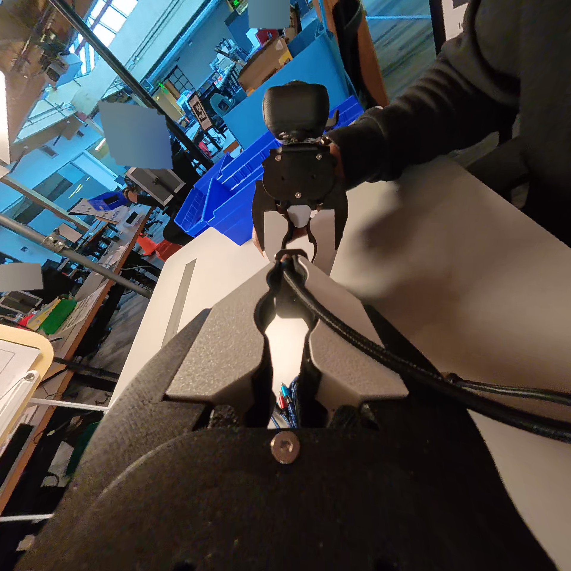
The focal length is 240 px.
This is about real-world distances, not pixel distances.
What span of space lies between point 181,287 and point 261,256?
274 millimetres

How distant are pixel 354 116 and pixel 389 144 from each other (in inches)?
16.79

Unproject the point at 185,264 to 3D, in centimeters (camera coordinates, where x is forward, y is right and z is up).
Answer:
(70.3, -29.4, 6.1)

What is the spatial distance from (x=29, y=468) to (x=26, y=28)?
6.22 m

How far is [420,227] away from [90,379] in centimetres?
217.0

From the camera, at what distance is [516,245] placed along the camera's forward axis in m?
0.23

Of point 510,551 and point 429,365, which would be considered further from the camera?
point 429,365

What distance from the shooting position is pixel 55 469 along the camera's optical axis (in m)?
2.16

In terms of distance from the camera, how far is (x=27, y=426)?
115.3 cm

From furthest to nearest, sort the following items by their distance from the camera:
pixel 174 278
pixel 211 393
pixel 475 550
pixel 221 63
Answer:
pixel 221 63 → pixel 174 278 → pixel 211 393 → pixel 475 550

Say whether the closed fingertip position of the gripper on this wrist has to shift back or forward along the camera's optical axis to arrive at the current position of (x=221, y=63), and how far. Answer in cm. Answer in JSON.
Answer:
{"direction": "forward", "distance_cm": 445.7}

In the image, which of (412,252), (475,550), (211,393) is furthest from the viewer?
(412,252)

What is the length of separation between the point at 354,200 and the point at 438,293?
0.22 meters

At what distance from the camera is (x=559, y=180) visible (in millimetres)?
228

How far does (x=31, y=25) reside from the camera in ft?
12.46

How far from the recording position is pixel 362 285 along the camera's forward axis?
0.999ft

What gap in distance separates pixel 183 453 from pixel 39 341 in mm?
558

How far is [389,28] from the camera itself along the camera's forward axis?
325.3 cm

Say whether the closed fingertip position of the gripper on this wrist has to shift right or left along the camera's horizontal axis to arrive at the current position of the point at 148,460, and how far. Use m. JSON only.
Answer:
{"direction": "left", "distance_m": 0.028}

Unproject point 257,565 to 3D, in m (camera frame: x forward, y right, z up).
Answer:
(0.037, -0.004, -0.043)

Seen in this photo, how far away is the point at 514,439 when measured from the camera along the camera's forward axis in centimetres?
16.5

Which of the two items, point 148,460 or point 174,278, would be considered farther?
point 174,278

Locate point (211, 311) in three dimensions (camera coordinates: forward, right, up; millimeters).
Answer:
(94, -29, -10)

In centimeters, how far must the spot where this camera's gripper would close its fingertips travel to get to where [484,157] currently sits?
46.6

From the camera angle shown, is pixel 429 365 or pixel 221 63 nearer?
pixel 429 365

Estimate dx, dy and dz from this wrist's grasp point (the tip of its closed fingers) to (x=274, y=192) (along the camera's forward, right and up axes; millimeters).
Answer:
(86, -11, 77)

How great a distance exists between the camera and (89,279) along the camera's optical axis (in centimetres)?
224.4
